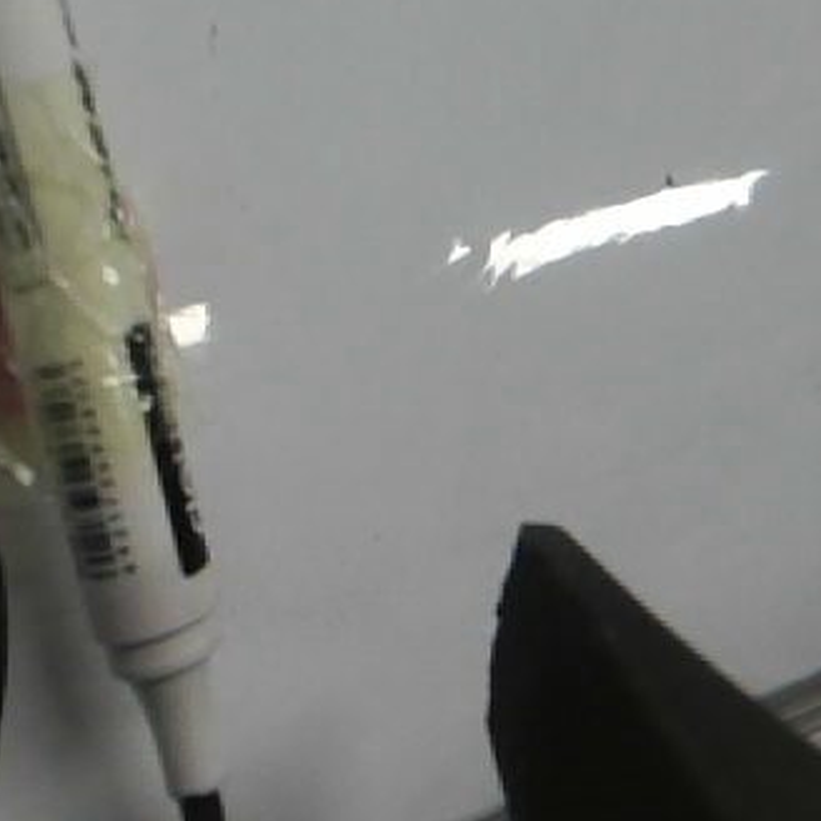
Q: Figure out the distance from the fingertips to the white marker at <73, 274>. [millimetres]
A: about 43 millimetres
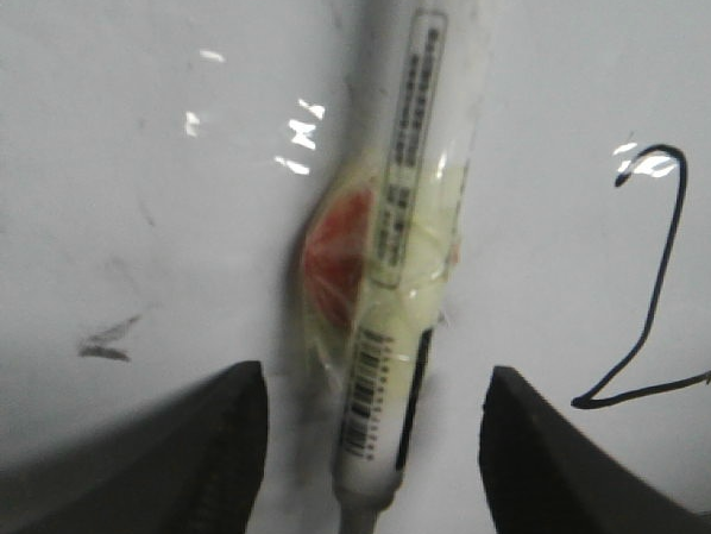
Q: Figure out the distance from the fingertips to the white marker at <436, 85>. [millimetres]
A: about 62 millimetres
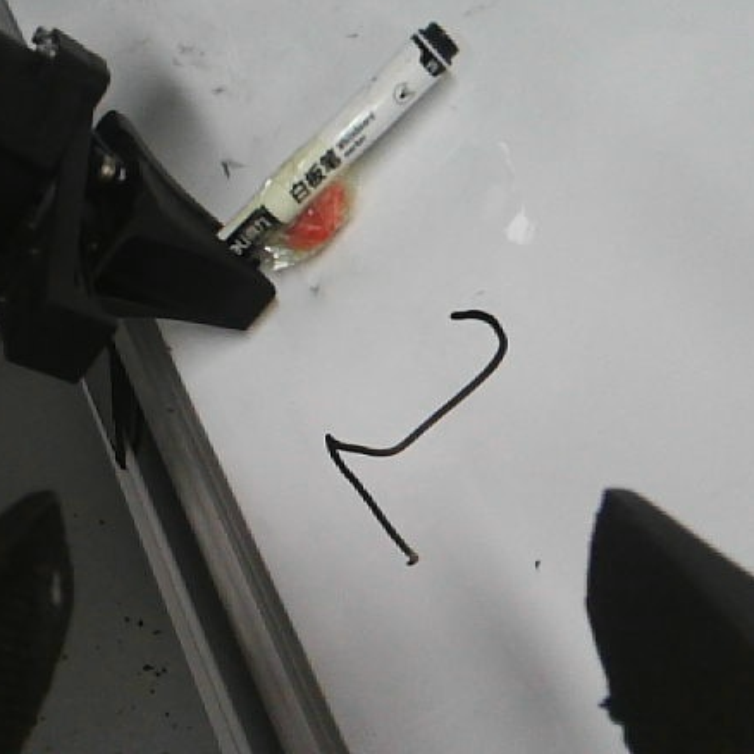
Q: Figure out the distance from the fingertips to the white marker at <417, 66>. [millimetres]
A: about 185 millimetres
